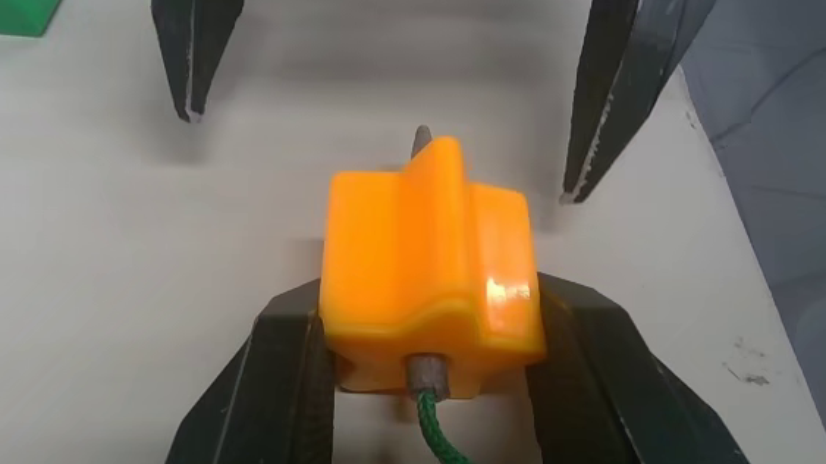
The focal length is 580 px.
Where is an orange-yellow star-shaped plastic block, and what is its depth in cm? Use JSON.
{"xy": [429, 259], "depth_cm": 7.8}
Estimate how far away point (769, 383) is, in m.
0.10
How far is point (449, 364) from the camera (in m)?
0.08
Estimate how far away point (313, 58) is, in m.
0.14
